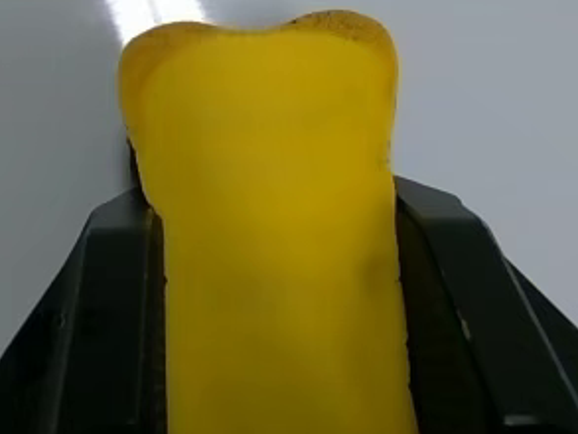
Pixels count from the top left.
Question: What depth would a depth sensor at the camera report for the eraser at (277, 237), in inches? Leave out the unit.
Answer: 3

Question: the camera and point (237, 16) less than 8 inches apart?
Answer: yep

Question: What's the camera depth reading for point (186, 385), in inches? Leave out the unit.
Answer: 3

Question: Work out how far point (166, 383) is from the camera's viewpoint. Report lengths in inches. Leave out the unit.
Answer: 3

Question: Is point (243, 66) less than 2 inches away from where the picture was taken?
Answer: nope

